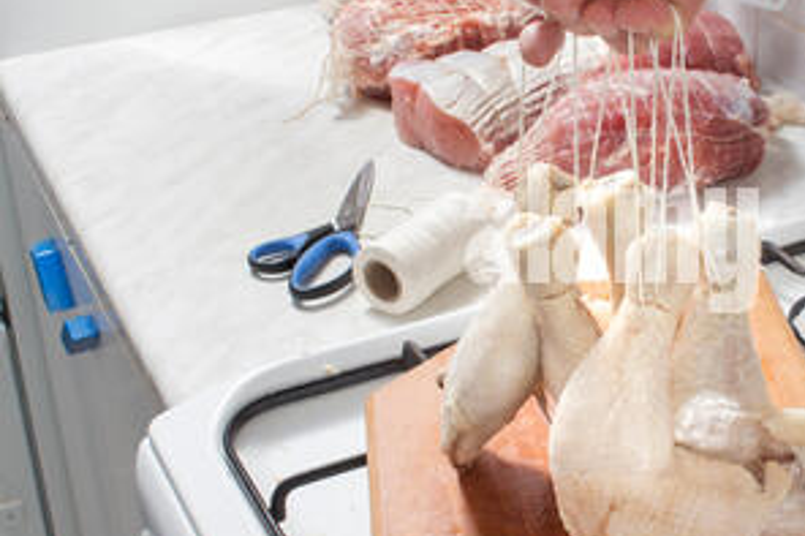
Input: Which of the two, the raw meat roll at pixel (x=645, y=102) or the pink raw meat at pixel (x=490, y=88), is bigger when measured along its longest axis?
Output: That would be the pink raw meat.
Input: What's the camera's distance to the raw meat roll at pixel (x=645, y=102)? Roughly is fine.
Output: 4 ft or so.
Input: I need to know which of the scissors at pixel (x=319, y=246) and the raw chicken leg at pixel (x=654, y=477) is farther from the camera.
Output: The scissors is farther.
